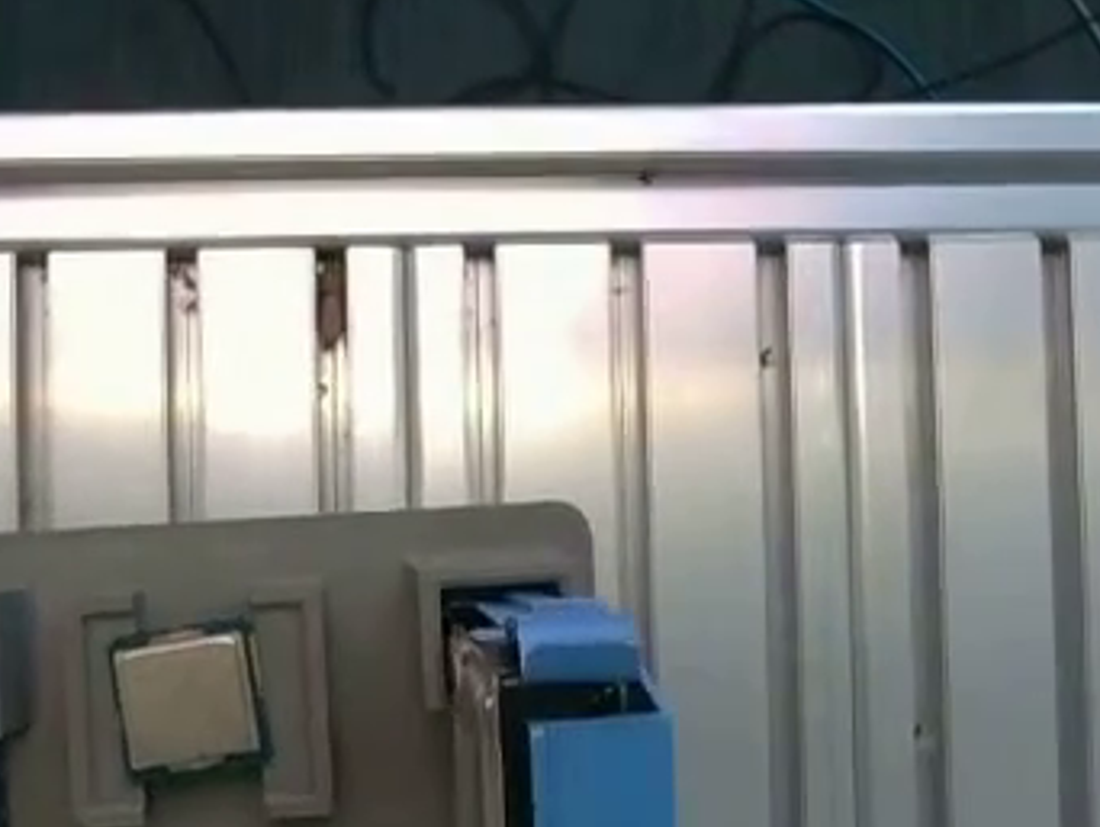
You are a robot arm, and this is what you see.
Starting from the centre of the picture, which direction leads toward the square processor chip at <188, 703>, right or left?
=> left
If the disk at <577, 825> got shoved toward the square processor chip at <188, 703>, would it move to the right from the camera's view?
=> no
